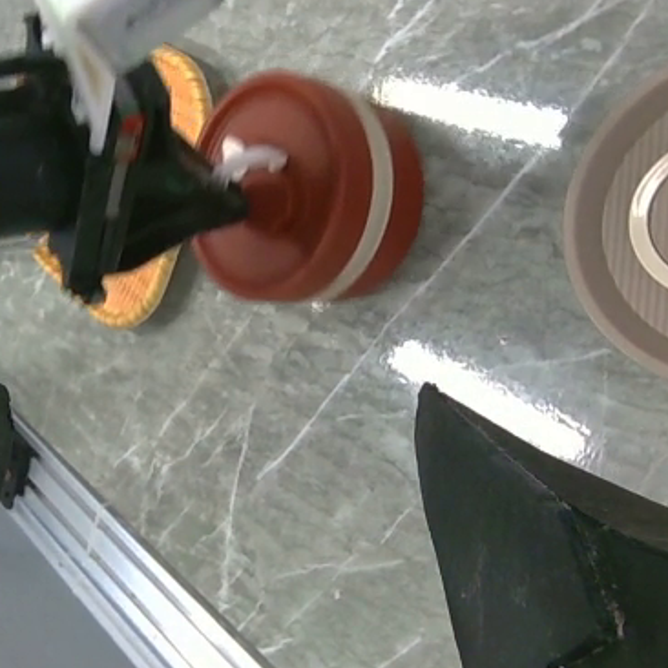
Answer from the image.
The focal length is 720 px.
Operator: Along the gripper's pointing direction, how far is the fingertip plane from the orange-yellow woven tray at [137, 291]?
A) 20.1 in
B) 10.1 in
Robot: B)
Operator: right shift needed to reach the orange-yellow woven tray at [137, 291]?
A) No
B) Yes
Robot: A)
